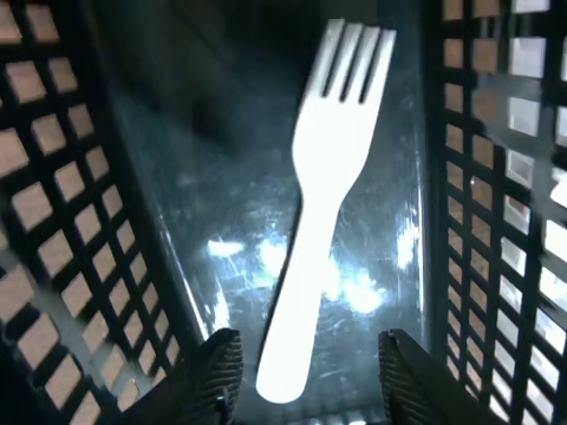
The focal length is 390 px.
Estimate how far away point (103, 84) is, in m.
0.12
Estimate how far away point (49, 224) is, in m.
0.09
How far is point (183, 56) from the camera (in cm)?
11.6
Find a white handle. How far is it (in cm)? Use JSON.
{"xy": [289, 342], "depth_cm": 16.5}
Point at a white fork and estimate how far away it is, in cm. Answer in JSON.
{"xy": [339, 108], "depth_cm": 12.4}
